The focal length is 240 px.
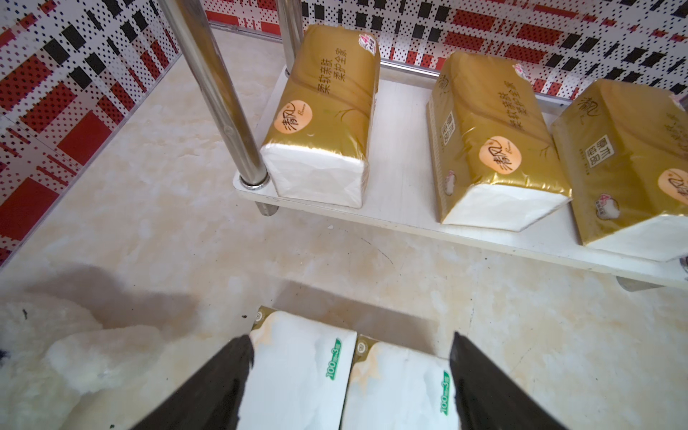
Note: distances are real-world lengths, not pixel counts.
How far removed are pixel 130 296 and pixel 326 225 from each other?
218 mm

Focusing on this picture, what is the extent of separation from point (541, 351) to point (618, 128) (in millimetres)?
224

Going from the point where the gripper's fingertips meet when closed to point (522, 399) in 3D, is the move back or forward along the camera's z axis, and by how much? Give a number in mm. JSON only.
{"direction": "back", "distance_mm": 33}

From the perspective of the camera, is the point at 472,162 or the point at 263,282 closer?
the point at 472,162

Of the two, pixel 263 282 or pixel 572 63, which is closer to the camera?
pixel 263 282

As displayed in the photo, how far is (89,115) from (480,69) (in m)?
0.526

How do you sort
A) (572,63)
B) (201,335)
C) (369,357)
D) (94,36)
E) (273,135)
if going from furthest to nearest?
(572,63) → (94,36) → (201,335) → (369,357) → (273,135)

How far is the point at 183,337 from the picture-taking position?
241 millimetres

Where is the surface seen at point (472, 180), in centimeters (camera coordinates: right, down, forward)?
(9.5, -2.2, 18.4)

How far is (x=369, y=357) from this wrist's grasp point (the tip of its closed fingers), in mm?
123

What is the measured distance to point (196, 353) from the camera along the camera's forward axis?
23.6 cm

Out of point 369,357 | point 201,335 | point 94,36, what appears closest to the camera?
point 369,357

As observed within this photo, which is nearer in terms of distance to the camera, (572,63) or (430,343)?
(430,343)

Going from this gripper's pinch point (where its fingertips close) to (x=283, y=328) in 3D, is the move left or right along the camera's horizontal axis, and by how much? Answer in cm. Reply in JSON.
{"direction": "left", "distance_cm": 5.4}

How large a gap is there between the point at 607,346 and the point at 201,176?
20.58 inches

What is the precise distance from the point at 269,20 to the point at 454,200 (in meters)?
0.509

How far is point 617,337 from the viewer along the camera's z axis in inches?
10.85

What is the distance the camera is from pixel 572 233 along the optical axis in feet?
0.824

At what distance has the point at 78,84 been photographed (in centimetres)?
33.7

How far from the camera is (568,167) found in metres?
0.274

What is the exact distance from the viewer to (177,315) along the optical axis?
249 millimetres

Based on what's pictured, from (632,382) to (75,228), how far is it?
25.07 inches

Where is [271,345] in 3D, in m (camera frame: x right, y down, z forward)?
(-0.061, 0.101, 0.196)

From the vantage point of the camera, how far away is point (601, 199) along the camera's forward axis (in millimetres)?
228

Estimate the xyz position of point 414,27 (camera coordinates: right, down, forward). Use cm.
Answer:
(12.4, -32.2, 45.0)

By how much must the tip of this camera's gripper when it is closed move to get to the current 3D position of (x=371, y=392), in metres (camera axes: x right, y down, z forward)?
(0.018, 0.081, 0.093)

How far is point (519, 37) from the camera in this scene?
0.431m
